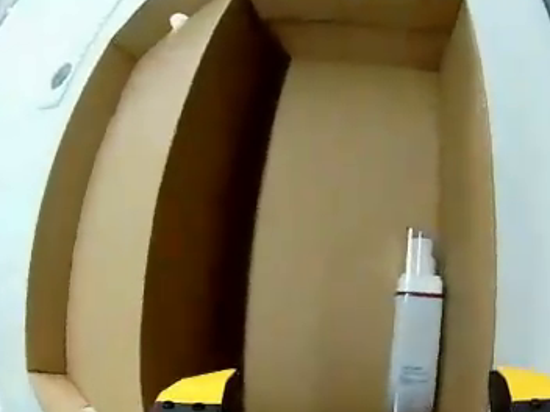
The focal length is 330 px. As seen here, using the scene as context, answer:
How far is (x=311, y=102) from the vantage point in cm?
25.0

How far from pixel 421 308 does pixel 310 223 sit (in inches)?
3.64

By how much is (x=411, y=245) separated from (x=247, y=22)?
0.189 m

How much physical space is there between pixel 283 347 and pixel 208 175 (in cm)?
11.8

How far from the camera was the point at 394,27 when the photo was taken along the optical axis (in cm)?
20.5

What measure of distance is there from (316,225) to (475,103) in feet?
0.419

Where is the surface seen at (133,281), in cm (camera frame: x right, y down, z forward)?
(-7.0, 3.4, 14.6)

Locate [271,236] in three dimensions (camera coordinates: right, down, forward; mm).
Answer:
(-3, 21, 226)

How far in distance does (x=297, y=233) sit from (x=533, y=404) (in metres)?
0.177

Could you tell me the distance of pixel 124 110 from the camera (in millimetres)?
246

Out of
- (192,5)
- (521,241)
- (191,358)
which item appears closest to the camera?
(191,358)

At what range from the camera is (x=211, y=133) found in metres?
0.193

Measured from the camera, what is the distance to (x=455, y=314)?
150 mm

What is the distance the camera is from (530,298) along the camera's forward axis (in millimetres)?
177

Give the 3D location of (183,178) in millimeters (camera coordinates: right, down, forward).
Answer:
(-49, -14, 169)

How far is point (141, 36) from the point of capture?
0.258m

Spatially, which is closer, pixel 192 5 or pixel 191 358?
pixel 191 358

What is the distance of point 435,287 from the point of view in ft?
0.555

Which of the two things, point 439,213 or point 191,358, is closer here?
point 191,358

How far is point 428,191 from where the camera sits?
211 mm

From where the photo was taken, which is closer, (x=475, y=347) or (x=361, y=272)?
(x=475, y=347)

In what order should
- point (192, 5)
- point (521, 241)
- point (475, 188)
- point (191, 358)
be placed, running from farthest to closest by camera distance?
1. point (192, 5)
2. point (521, 241)
3. point (191, 358)
4. point (475, 188)

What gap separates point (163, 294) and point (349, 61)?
8.79 inches
